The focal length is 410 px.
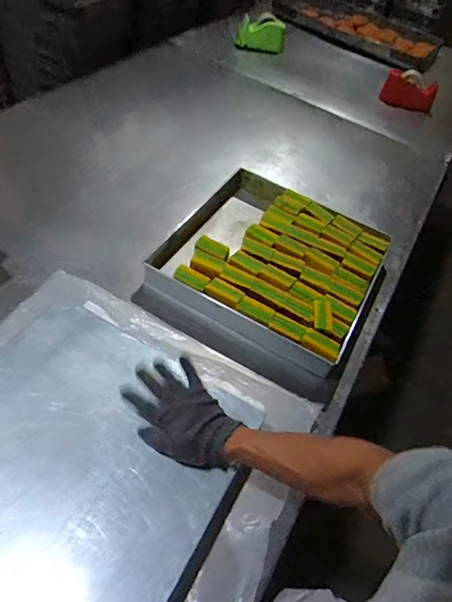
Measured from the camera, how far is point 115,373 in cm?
69.5

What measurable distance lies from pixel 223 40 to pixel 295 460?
1.69m

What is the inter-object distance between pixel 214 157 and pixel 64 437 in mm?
1015

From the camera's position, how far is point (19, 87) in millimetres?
1859

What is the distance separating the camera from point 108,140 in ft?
4.28

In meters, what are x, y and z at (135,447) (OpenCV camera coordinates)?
(-0.138, 0.223, 0.629)

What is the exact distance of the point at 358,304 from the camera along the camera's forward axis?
86.6 centimetres

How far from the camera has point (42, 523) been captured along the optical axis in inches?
21.96

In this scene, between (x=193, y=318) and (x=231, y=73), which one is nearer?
(x=193, y=318)

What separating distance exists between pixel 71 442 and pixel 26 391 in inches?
4.41

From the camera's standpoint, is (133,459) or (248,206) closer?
(133,459)

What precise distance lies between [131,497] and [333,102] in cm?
167.5

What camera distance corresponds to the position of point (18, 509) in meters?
0.56

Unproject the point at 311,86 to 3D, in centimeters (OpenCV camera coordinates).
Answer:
(35.8, -89.4, 172.6)

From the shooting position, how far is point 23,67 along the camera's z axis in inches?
71.34

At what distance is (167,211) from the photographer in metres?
1.19

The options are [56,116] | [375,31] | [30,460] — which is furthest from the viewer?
[375,31]

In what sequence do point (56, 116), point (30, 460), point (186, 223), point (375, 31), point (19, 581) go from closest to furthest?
point (19, 581) → point (30, 460) → point (186, 223) → point (56, 116) → point (375, 31)

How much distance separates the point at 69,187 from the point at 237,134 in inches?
23.10

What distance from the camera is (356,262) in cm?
94.2

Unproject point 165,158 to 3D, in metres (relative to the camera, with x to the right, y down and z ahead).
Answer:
(-0.197, -0.463, 1.348)

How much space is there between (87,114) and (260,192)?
0.63m

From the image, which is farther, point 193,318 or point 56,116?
point 56,116
